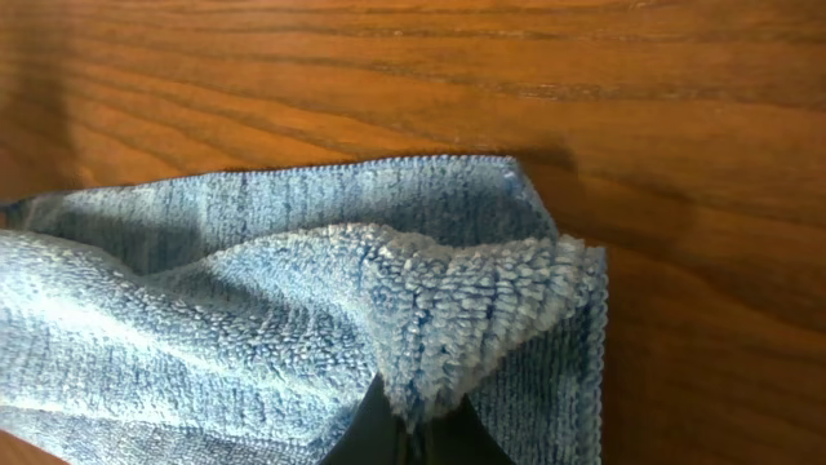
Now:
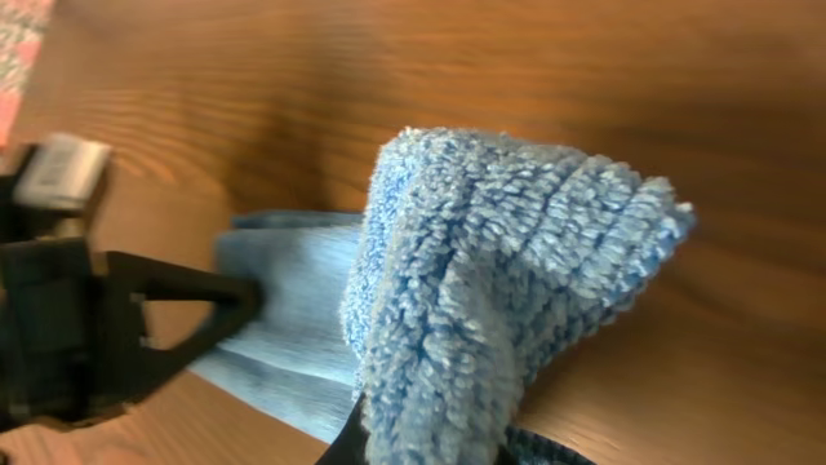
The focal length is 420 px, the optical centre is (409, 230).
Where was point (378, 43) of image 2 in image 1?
out of view
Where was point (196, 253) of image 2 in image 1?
out of view
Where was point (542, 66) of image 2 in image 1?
[283, 0]
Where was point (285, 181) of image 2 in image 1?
[62, 141]
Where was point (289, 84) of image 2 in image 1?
[67, 31]
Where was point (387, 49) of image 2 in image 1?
out of view
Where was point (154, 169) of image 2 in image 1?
out of view
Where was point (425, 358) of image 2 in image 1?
moved
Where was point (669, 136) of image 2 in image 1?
[380, 68]
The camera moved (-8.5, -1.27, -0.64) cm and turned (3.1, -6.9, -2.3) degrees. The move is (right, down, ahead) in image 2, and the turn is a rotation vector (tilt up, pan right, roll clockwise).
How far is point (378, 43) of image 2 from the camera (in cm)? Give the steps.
Match in image 1: out of view, so can't triangulate
Depth by eye ≈ 23.9 cm
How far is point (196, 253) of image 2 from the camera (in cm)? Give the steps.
Match in image 1: out of view, so can't triangulate
Depth by eye ≈ 29.7 cm
